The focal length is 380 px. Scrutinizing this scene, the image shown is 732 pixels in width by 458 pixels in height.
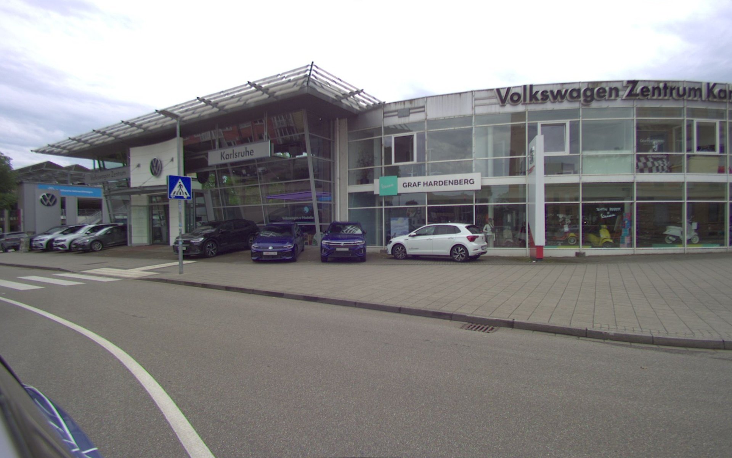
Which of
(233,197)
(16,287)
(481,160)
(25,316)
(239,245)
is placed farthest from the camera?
(233,197)

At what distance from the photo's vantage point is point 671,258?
14512 millimetres

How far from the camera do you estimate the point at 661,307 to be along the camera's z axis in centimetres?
685

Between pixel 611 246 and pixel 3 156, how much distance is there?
198 feet

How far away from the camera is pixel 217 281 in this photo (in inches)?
419

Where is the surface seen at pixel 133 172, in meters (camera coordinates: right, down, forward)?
(-14.51, -3.41, 24.29)

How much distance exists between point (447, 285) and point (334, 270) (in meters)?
4.31

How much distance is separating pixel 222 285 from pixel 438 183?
1097 centimetres

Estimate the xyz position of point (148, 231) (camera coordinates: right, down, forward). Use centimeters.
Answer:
(-1334, 26, 2389)

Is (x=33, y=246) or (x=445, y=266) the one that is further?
(x=33, y=246)

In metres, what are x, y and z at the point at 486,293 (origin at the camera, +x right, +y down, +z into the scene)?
(2.74, 1.39, 8.28)

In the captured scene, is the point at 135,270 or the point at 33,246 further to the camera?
the point at 33,246

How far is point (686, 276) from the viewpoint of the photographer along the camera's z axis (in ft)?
33.6

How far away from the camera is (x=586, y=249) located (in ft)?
53.0

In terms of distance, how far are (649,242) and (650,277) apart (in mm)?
11606

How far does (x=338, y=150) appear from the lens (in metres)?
20.2

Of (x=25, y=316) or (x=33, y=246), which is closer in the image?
(x=25, y=316)

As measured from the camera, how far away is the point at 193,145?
81.2ft

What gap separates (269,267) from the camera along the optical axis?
45.2ft

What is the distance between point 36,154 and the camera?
2943 centimetres

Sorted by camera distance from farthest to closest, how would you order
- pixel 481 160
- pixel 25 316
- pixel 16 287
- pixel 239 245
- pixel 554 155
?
pixel 239 245 → pixel 481 160 → pixel 554 155 → pixel 16 287 → pixel 25 316

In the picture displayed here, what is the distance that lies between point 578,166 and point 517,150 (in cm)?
312

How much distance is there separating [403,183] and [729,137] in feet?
46.0
